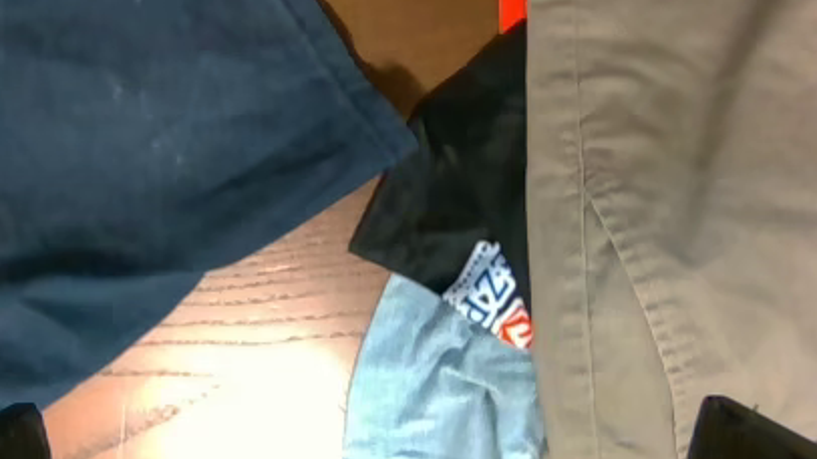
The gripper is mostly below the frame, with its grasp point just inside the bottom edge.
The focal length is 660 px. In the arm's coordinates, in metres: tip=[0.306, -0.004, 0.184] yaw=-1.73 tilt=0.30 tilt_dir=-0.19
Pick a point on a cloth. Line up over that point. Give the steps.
Cloth: pixel (55, 101)
Going straight down, the gripper lands at: (362, 241)
Error right in the picture ~ -0.132 m
Error up in the picture ~ 0.061 m
Picture right, in the arm's axes = (cos(yaw), sin(yaw)) = (cos(-1.73), sin(-1.73)) = (-0.159, -0.987)
Picture up, in the arm's axes = (-sin(yaw), cos(yaw)) = (0.987, -0.159)
Move = error right * picture right + error up * picture up = -0.132 * (-0.159, -0.987) + 0.061 * (0.987, -0.159) = (0.081, 0.121) m
New position = tip + move = (0.306, -0.004) + (0.081, 0.121) = (0.387, 0.117) m
Distance to move = sqrt(0.081**2 + 0.121**2) = 0.146 m
Lined up before the move (within 0.02 m)? 0.146 >= 0.02, so no
